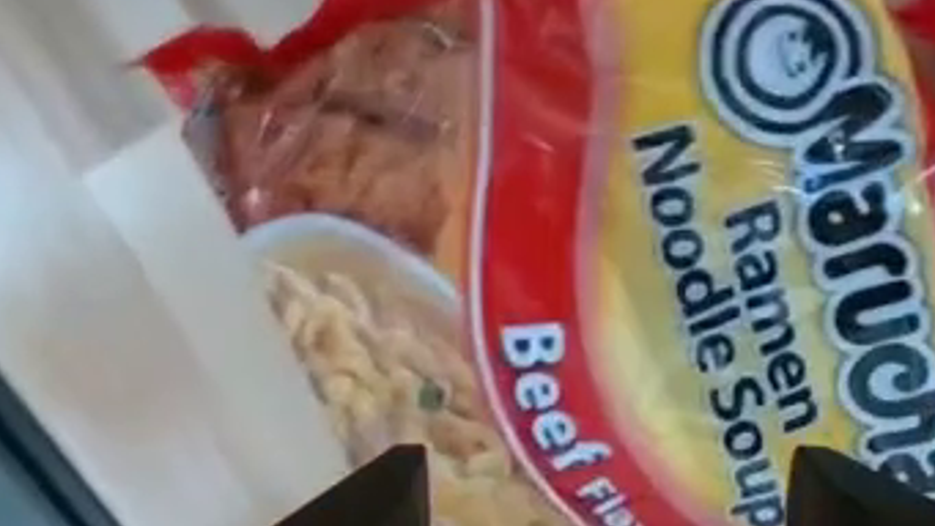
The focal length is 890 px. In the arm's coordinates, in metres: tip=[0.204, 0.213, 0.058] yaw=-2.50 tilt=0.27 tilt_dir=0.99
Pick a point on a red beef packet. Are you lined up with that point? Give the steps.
Red beef packet: at (659, 272)
Going straight down, the gripper lands at: (641, 395)
Error right in the picture: about 0.002 m
Error up in the picture: about 0.019 m
Picture right, in the arm's axes = (cos(yaw), sin(yaw)) = (cos(-2.50), sin(-2.50)) = (-0.801, -0.598)
Picture up, in the arm's axes = (-sin(yaw), cos(yaw)) = (0.598, -0.801)
Move = error right * picture right + error up * picture up = 0.002 * (-0.801, -0.598) + 0.019 * (0.598, -0.801) = (0.010, -0.016) m
Target = tip + move = (0.204, 0.213) + (0.010, -0.016) = (0.214, 0.197) m
Length of the move = sqrt(0.010^2 + (-0.016)^2) = 0.019 m
Lined up (within 0.02 m)? 0.019 < 0.02, so yes
